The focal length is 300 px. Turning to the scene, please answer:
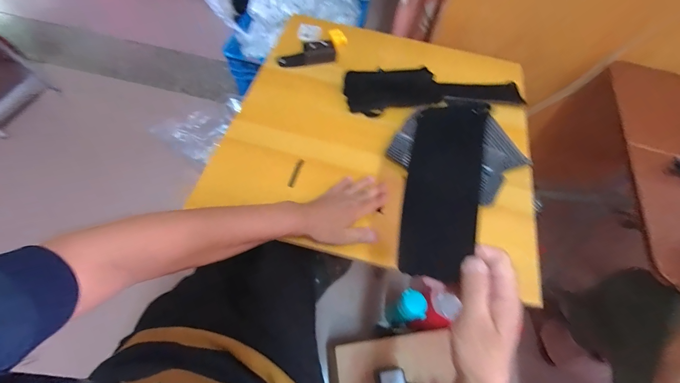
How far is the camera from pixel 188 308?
563 mm

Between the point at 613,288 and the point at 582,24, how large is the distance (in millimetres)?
626

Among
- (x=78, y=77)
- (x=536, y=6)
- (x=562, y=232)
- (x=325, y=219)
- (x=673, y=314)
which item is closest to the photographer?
(x=325, y=219)

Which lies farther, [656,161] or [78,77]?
[78,77]

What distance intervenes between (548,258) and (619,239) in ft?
0.587

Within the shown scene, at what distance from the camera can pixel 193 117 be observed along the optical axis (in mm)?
1037

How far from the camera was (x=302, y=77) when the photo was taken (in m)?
0.675

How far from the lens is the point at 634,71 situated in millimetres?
704

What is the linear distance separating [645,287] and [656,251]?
9.7 cm

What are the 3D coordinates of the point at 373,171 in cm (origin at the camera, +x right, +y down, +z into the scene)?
(6.5, -3.9, 58.3)

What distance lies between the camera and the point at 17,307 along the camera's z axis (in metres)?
0.240

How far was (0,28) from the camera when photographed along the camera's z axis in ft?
4.377

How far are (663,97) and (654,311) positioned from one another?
48.7 centimetres

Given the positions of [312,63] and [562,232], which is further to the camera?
[562,232]

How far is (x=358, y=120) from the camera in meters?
0.635

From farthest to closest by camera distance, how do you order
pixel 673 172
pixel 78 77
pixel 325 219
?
pixel 78 77
pixel 673 172
pixel 325 219

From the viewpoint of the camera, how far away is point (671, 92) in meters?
0.675

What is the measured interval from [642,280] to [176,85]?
1.668 meters

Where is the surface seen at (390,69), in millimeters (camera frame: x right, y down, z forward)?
(116, -278, 685)

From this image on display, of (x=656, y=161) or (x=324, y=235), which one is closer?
(x=324, y=235)

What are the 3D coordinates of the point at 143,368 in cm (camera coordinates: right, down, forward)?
(-28.1, 25.4, 43.2)

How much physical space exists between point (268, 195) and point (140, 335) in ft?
0.978

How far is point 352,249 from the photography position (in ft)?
1.624
